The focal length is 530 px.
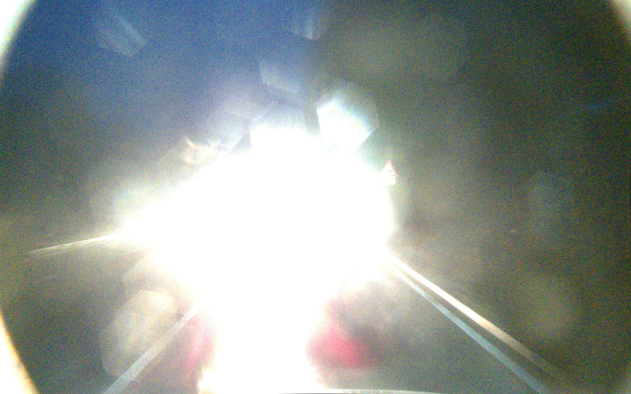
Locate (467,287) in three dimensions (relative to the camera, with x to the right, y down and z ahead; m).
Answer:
(2.59, 1.57, 9.34)

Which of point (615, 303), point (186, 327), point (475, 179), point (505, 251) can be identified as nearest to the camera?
point (186, 327)

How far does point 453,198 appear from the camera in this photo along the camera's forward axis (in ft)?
68.6

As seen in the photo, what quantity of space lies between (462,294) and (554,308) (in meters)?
1.32

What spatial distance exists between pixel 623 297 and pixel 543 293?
1.81 meters

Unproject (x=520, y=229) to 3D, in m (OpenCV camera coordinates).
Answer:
(4.78, 0.82, 12.69)

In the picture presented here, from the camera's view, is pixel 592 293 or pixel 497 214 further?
pixel 497 214

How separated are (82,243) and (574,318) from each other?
49.4ft

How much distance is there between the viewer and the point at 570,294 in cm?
791

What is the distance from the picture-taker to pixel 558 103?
40.9 ft

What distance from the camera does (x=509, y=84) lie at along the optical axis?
50.8ft

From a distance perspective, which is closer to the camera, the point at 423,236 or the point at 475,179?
the point at 423,236

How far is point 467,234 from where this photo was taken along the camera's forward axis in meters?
15.0

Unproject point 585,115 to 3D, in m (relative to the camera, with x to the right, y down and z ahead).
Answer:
(5.59, -1.58, 11.20)

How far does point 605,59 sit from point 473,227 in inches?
219

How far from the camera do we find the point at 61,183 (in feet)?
96.4

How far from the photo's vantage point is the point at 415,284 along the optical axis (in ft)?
31.8

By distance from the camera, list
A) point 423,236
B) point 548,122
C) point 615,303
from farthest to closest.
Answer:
1. point 423,236
2. point 548,122
3. point 615,303

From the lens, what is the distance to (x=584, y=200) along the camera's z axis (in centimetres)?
1060

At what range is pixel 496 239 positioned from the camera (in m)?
13.1

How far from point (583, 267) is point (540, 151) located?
506cm

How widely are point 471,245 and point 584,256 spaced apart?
517cm
